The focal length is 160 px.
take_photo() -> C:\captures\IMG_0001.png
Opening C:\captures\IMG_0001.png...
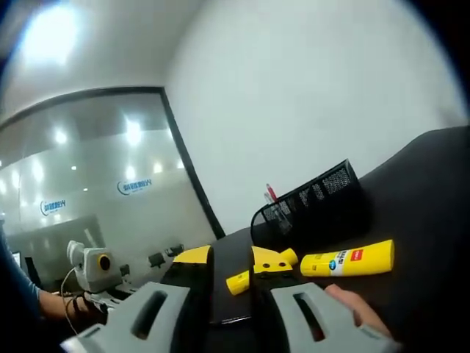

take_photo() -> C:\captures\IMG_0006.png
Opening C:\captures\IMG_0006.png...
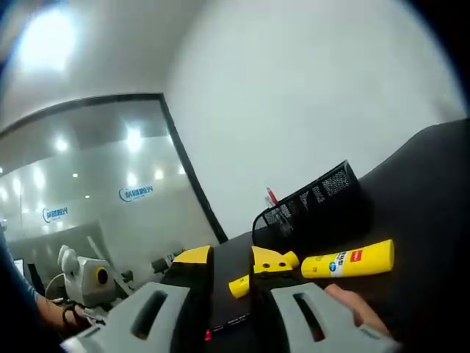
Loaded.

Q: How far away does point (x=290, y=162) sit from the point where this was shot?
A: Around 61.5 centimeters.
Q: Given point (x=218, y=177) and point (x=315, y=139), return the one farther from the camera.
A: Point (x=218, y=177).
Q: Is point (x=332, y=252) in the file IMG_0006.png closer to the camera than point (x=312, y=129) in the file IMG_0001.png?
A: Yes.
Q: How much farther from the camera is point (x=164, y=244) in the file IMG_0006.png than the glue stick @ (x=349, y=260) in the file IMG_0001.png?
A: 72.6 centimeters.
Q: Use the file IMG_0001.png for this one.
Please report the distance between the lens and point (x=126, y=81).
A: Around 105.3 centimeters.
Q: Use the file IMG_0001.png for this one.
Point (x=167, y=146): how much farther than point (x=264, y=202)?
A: Around 38.7 centimeters.
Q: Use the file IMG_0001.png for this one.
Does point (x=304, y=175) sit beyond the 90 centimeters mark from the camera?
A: No.
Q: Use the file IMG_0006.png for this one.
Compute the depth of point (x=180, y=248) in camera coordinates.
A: Around 86.7 centimeters.
